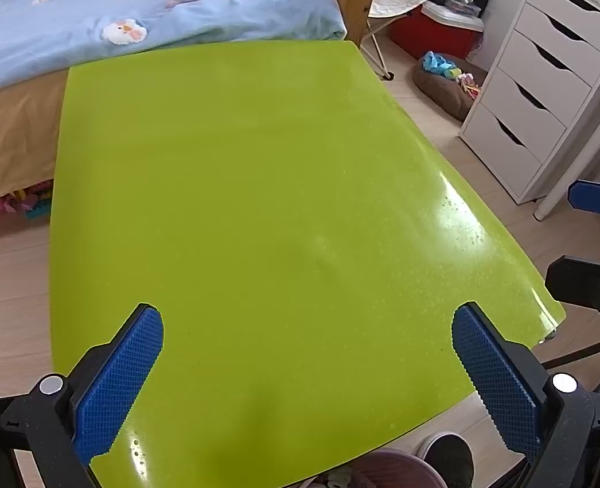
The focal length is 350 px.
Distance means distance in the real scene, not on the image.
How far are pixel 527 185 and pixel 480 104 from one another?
319 mm

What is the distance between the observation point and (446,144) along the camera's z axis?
1115 millimetres

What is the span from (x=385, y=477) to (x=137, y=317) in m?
0.51

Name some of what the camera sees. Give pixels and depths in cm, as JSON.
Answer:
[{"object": "green table", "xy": [258, 179], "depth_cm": 33.9}]

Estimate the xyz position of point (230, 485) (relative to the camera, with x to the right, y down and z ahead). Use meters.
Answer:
(-0.044, 0.154, 0.183)

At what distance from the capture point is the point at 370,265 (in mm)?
300

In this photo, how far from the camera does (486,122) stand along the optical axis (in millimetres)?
1019

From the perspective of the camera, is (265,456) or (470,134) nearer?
(265,456)

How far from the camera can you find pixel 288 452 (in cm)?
20.2

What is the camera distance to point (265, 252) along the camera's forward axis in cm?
29.1

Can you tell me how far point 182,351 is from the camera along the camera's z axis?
0.758ft

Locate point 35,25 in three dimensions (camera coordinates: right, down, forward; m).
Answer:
(-0.541, -0.419, 0.456)

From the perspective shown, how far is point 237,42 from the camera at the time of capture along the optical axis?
51.2cm

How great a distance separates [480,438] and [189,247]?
0.66m

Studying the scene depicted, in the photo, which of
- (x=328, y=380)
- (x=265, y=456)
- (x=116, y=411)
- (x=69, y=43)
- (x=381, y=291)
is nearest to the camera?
(x=116, y=411)

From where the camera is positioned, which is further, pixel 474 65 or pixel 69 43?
pixel 474 65

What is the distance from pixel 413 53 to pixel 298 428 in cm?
178.1

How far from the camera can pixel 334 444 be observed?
209 millimetres
